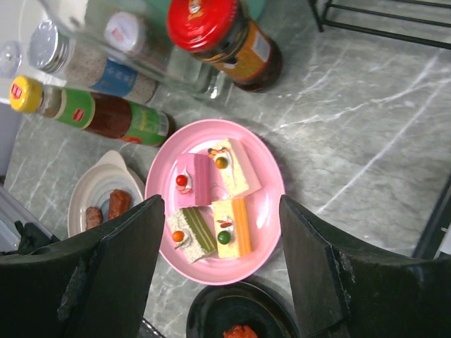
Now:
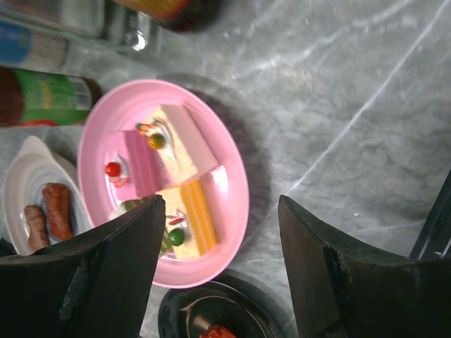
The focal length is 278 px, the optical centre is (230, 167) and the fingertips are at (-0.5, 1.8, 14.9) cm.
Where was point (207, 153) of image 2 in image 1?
[254, 178]
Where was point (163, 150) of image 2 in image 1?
[225, 170]
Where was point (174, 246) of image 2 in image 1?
[220, 245]
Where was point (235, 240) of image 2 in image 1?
[266, 250]
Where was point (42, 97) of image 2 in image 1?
[141, 121]
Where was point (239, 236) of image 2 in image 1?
[271, 247]
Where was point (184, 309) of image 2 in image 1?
[214, 307]
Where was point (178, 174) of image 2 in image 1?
[233, 189]
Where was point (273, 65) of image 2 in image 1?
[312, 121]
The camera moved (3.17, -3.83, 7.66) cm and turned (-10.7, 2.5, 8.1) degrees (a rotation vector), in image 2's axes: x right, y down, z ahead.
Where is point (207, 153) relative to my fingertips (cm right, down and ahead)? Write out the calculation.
Same point in image 1: (254, 178)
Lens distortion: small
With the camera's turn undone = (254, 178) rotated by (10.7, -2.5, -8.1) degrees = (240, 123)
Disparity in x = 240 − 207 = 33 px
Pixels from centre = 240 − 230 = 10 px
Depth = (focal length × move right − pixels from centre × move ahead) ÷ disparity = (278 × 3.17 − 10 × 7.66) ÷ 33 = (881.26 − 76.6) ÷ 33 = 804.66 ÷ 33 = 24.4 cm
Right of the camera = (x − centre x) × depth ÷ focal length = (207 − 230) × 24.4 ÷ 278 = -2.0 cm
Down from the camera = (y − centre y) × depth ÷ focal length = (153 − 167) × 24.4 ÷ 278 = -1.2 cm
Offset = (right, down, depth) − fingertips = (-2.0, -1.2, 24.4) − (-0.5, 1.8, 14.9) = (-1.5, -3.0, 9.5) cm
Is that point where the fingertips would close? no
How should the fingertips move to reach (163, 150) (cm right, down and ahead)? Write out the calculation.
Same point in image 1: (225, 170)
Lens distortion: small
With the camera's turn undone = (225, 170) rotated by (10.7, -2.5, -8.1) degrees = (209, 119)
Disparity in x = 209 − 163 = 46 px
Pixels from centre = 209 − 230 = -21 px
Depth = (focal length × move right − pixels from centre × move ahead) ÷ disparity = (278 × 3.17 − (-21) × 7.66) ÷ 46 = (881.26 − (-160.86)) ÷ 46 = 1042.12 ÷ 46 = 22.7 cm
Right of the camera = (x − centre x) × depth ÷ focal length = (163 − 230) × 22.7 ÷ 278 = -5.5 cm
Down from the camera = (y − centre y) × depth ÷ focal length = (150 − 167) × 22.7 ÷ 278 = -1.4 cm
Offset = (right, down, depth) − fingertips = (-5.5, -1.4, 22.7) − (-0.5, 1.8, 14.9) = (-5.0, -3.2, 7.8) cm
Is that point where the fingertips would close? no
